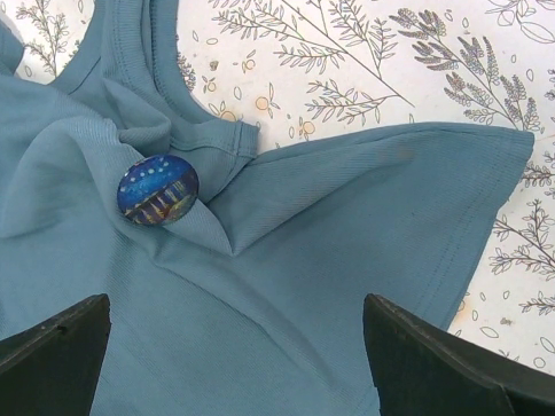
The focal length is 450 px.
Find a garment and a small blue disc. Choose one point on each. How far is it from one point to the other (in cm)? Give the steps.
Garment: at (236, 393), depth ≈ 29.5 cm
Small blue disc: at (158, 189), depth ≈ 23.2 cm
Gap in the image plane ≈ 13.2 cm
Depth gap = 29.5 - 23.2 = 6.3 cm
Straight-line distance = √(gap in the image plane² + depth gap²) = √(13.2² + 6.3²) = 14.6 cm
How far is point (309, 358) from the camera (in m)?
0.286
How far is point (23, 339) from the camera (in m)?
0.102
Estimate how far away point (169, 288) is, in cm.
30.1
